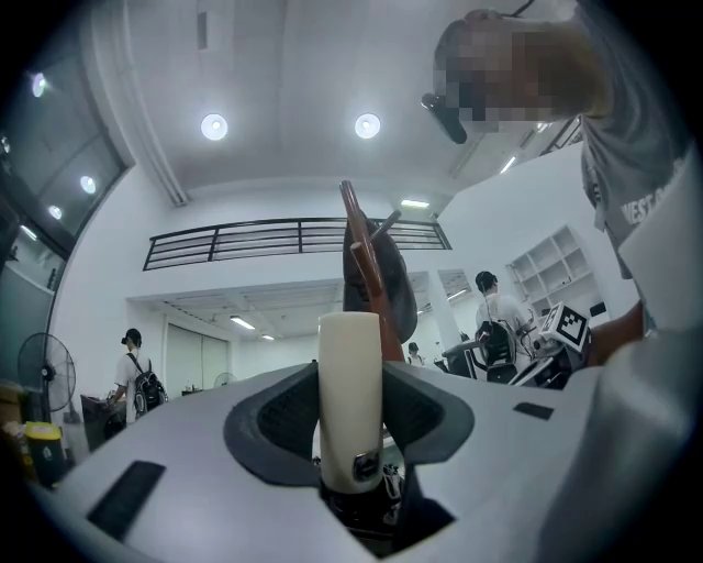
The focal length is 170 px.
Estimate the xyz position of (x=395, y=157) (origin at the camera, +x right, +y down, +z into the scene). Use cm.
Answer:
(127.8, -336.7, 377.9)

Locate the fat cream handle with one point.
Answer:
[349,386]

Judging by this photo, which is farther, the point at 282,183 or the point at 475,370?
the point at 282,183

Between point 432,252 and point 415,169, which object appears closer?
point 432,252

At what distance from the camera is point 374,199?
150.99 inches

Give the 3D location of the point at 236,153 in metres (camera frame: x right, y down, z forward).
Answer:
(-2.445, -2.809, 2.651)

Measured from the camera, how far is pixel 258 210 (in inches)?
114.77

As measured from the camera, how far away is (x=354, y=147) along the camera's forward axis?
3.359 m

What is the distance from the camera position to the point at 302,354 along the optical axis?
6.656 meters

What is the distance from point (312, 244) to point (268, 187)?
204.9 cm

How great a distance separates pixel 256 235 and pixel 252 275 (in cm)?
88.7

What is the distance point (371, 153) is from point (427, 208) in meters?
3.360

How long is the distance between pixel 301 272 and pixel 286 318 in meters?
2.667

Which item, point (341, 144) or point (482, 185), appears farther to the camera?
point (341, 144)

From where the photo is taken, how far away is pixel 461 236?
115.43 inches

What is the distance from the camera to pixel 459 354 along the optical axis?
1715mm

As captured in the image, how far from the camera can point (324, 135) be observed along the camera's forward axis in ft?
9.806

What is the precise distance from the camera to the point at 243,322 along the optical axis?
327.6 cm
